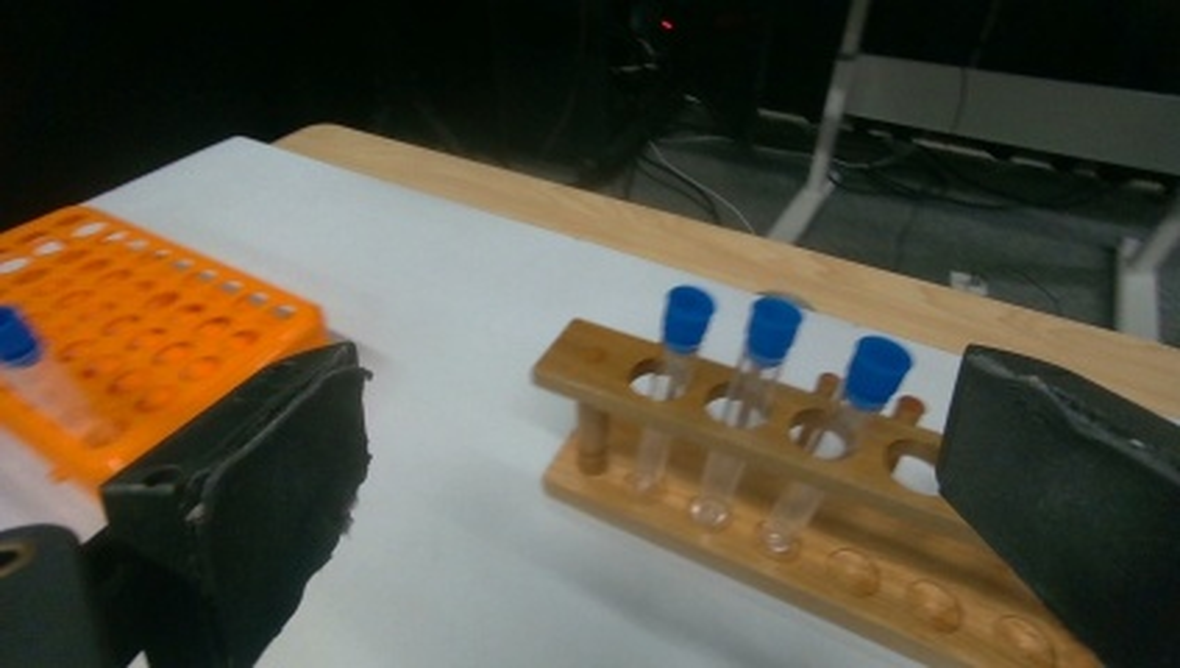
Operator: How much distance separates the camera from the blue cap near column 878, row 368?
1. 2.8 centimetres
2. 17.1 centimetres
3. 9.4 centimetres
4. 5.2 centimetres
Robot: 2.
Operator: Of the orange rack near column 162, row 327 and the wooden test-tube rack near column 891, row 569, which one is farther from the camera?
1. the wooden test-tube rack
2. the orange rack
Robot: 2.
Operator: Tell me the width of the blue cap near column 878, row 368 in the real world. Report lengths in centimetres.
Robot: 1.4 centimetres
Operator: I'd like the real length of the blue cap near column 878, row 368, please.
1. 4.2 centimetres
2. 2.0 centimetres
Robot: 2.
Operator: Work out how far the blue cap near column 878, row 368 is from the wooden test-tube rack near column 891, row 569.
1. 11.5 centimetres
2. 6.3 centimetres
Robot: 1.
